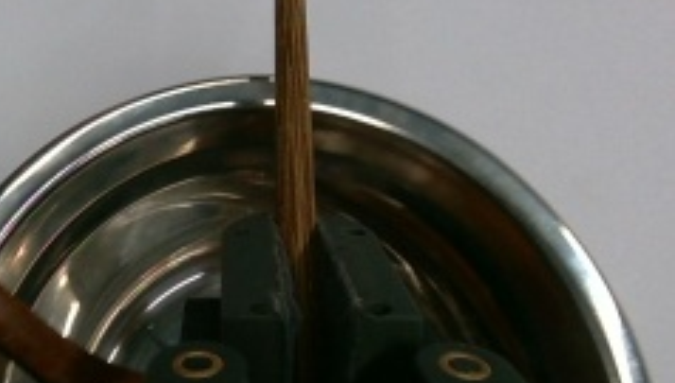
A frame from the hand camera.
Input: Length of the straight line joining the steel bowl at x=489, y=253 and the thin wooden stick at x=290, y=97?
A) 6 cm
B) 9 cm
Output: A
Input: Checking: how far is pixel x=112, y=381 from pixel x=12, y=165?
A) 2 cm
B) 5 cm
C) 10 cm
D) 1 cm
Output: C
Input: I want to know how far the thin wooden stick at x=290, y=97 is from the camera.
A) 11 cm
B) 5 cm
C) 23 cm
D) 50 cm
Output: A
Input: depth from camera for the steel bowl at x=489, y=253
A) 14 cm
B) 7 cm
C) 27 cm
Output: A
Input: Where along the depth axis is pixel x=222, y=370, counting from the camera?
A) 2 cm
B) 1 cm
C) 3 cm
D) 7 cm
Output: D
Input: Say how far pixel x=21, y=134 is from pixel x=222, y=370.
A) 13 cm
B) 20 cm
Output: A
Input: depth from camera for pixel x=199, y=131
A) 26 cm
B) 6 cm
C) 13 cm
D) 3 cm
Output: C
